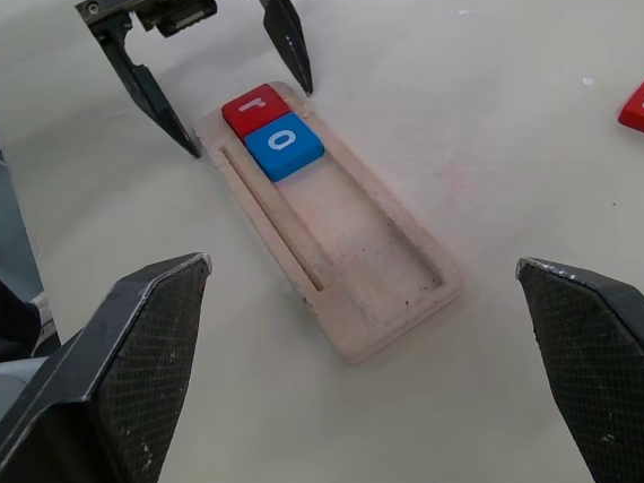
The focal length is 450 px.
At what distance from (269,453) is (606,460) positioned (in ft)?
0.376

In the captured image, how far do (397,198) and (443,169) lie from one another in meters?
0.030

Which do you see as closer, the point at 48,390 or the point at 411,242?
the point at 48,390

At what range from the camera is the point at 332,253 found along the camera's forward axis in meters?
0.192

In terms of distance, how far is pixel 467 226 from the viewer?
192mm

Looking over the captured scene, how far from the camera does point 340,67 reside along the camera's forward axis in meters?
0.265

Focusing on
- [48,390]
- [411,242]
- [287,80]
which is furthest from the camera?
[287,80]

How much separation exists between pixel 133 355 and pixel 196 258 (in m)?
0.034

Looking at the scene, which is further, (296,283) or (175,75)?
(175,75)

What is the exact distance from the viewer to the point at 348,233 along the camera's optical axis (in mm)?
197

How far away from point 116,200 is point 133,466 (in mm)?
204

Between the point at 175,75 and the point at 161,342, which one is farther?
the point at 175,75

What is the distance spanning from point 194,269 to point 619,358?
0.077 metres

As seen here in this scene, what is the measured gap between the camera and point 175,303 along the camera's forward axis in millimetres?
81

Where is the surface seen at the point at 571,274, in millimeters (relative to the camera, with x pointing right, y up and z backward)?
(47, -6, -82)

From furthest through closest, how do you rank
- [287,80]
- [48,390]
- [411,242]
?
[287,80] > [411,242] > [48,390]

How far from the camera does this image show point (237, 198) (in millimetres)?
220

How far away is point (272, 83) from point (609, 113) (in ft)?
0.584

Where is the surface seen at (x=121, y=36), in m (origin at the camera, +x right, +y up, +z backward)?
(-0.102, 0.104, -0.227)

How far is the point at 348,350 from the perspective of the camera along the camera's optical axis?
170 millimetres

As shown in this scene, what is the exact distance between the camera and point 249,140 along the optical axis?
23.4 cm

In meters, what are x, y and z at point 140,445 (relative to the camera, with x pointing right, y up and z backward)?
(-0.027, -0.030, -0.066)

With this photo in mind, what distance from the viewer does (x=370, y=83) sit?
254 millimetres
